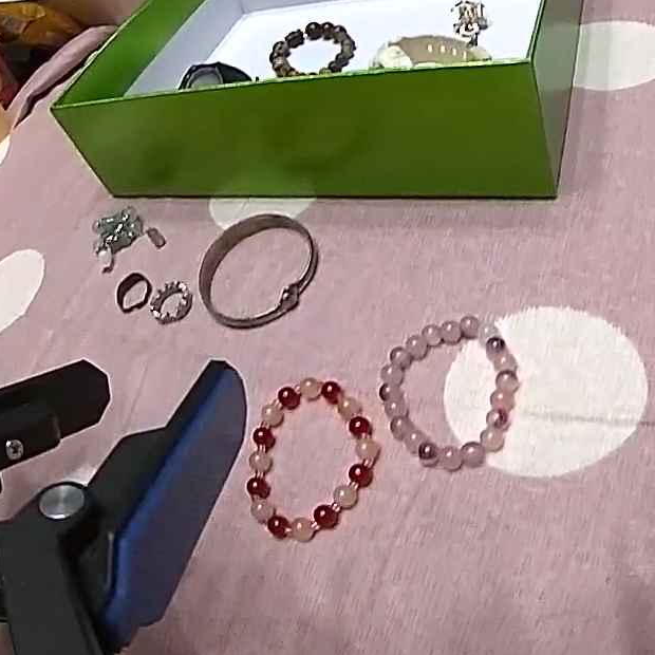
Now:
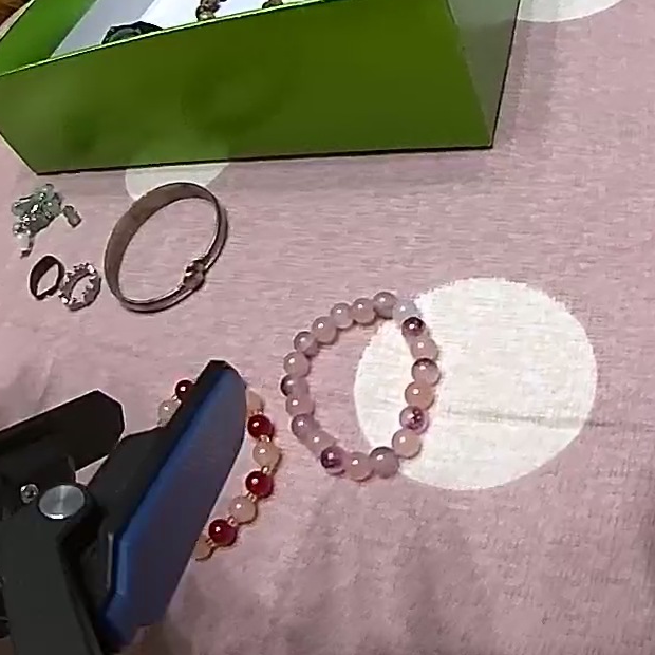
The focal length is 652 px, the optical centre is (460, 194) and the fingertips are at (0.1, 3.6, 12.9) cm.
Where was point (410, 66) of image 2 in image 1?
[485, 125]
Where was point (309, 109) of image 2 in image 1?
[389, 156]
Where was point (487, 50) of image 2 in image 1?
[553, 115]
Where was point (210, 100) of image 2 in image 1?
[295, 143]
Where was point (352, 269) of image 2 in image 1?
[436, 297]
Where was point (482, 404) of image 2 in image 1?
[553, 407]
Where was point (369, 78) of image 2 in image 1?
[455, 135]
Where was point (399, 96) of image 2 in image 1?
[480, 152]
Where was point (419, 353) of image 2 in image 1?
[502, 365]
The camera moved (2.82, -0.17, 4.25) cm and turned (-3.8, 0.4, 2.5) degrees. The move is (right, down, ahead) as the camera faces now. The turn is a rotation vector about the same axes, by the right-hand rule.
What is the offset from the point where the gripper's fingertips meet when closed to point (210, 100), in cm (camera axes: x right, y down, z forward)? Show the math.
In image 1: (295, 143)
Lens distortion: too large to triangulate
Estimated depth ≈ 25.0 cm
Right of the camera ≈ -10.2 cm
Down from the camera ≈ -3.8 cm
Offset = (right, down, depth) - fingertips = (-10.2, -3.8, 25.0) - (0.1, 3.6, 12.9) = (-10.3, -7.4, 12.1) cm
Would the fingertips close on that exact spot? no
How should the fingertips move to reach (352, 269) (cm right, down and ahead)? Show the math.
In image 1: (436, 297)
Lens distortion: small
With the camera's turn undone = (436, 297) rotated by (3.8, -0.4, -2.5) degrees = (435, 254)
Parallax in x = 435 - 352 = 83 px
Pixels from centre = 435 - 460 = -25 px
Depth = (focal length * move right - pixels from centre * move ahead) / parallax = (652 * 2.82 - (-25) * 4.25) / 83 = (1838.64 - (-106.25)) / 83 = 1944.89 / 83 = 23.4 cm
Right of the camera = (x - centre x) * depth / focal length = (352 - 460) * 23.4 / 652 = -3.9 cm
Down from the camera = (y - centre y) * depth / focal length = (269 - 194) * 23.4 / 652 = 2.7 cm
Offset = (right, down, depth) - fingertips = (-3.9, 2.7, 23.4) - (0.1, 3.6, 12.9) = (-4.0, -0.9, 10.5) cm
Would the fingertips close on that exact spot? no
